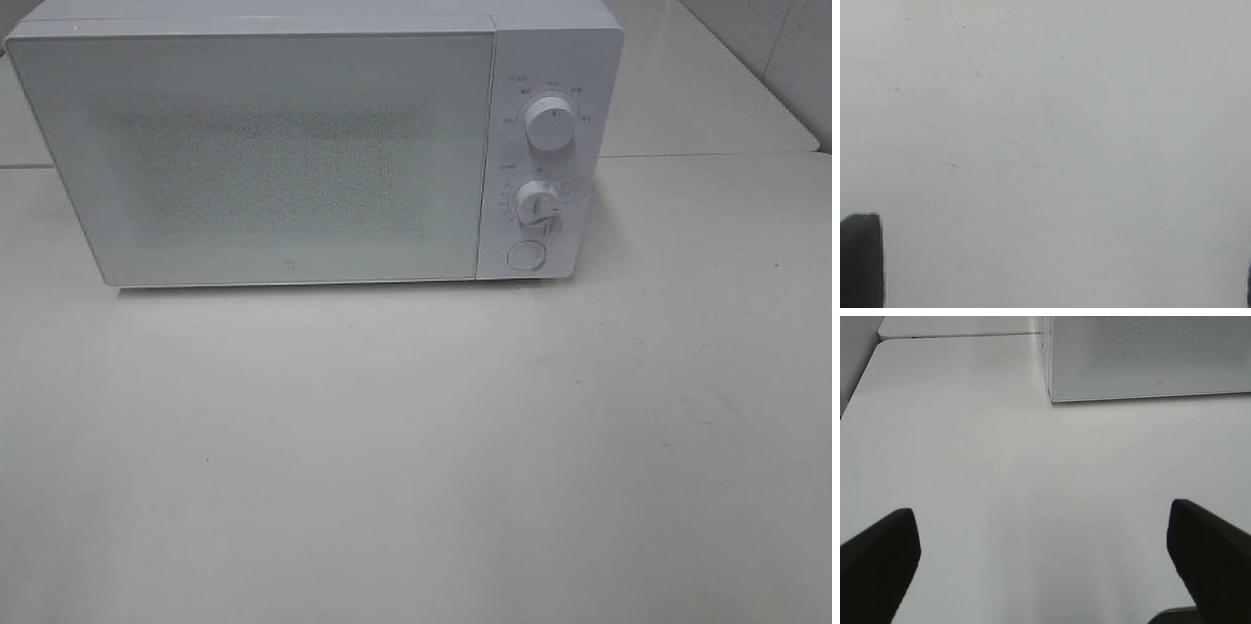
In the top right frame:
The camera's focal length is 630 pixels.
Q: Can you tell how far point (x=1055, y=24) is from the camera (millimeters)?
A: about 496 millimeters
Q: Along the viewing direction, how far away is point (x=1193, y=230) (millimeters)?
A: about 386 millimeters
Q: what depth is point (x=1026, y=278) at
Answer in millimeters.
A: about 373 millimeters
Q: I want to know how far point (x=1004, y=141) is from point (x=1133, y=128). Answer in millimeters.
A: about 90 millimeters
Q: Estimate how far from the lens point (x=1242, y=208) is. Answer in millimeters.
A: about 394 millimeters
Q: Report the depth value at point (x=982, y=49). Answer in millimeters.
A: about 482 millimeters
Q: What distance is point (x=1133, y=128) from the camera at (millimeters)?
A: about 433 millimeters
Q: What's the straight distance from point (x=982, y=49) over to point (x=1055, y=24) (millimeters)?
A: about 63 millimeters
